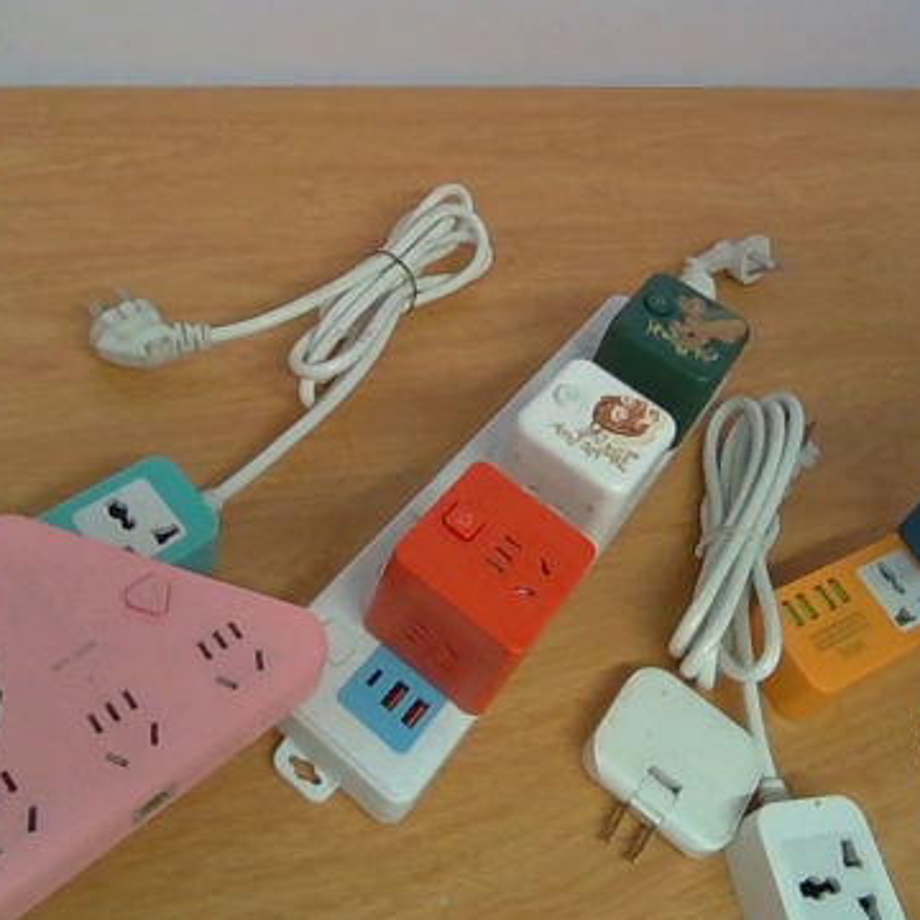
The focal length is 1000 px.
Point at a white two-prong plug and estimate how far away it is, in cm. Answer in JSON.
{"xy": [675, 755], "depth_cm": 40.6}
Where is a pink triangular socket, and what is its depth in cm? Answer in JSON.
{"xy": [113, 691], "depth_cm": 33.0}
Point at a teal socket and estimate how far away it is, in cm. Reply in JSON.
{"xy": [139, 520], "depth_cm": 40.8}
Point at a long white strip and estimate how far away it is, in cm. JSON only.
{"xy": [382, 716], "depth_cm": 37.6}
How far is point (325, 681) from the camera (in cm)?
38.1
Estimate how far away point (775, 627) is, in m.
0.426
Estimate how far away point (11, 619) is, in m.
0.338
